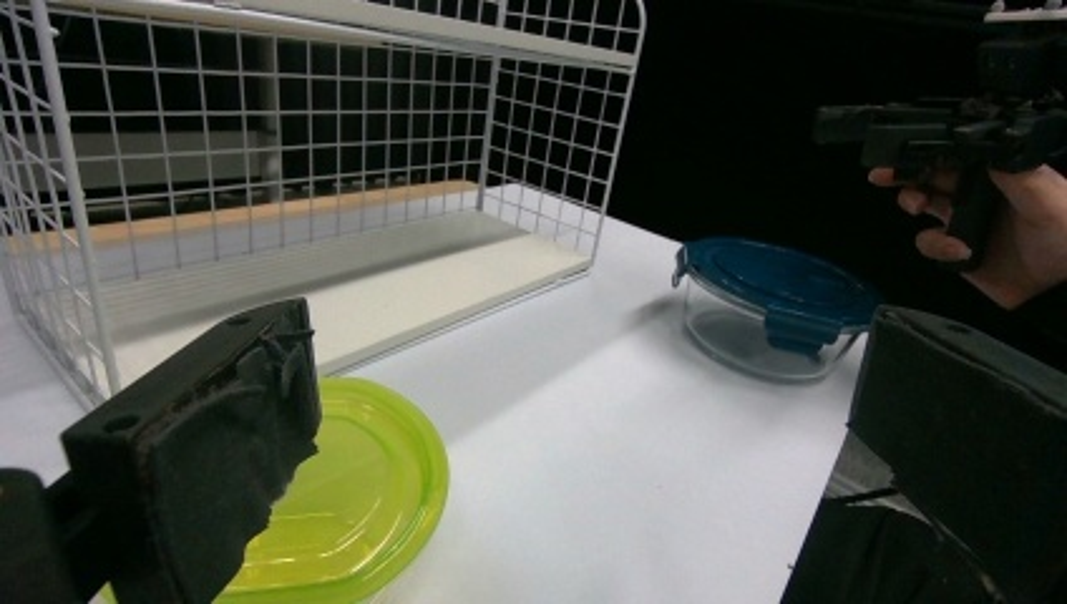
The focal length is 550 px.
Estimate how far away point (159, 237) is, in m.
0.448
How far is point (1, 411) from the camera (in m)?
0.255
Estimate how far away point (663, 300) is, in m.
0.508
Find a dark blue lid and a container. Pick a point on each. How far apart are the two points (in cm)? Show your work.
Dark blue lid: at (816, 303), depth ≈ 38.6 cm
Container: at (778, 310), depth ≈ 37.0 cm
Offset across the image ≈ 3.5 cm
Depth offset = 38.6 - 37.0 = 1.6 cm
Straight-line distance = sqrt(offset across the image^2 + depth offset^2) = sqrt(3.5^2 + 1.6^2) = 3.8 cm
